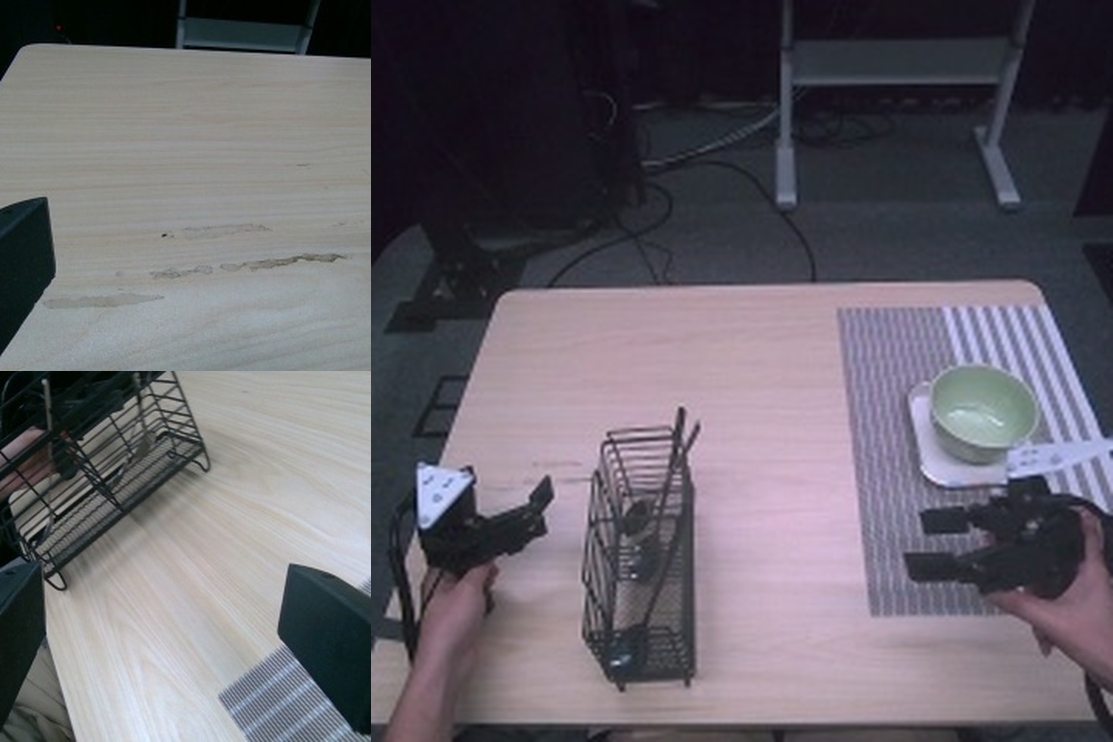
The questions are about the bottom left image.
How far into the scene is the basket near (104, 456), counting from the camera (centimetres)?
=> 47.9
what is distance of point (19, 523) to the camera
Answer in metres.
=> 0.455
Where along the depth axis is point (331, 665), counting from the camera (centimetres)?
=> 8.6
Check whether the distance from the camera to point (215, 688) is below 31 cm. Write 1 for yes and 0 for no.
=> 1
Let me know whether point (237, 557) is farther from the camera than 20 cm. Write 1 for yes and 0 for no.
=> 1
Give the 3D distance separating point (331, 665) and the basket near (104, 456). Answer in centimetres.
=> 45.5
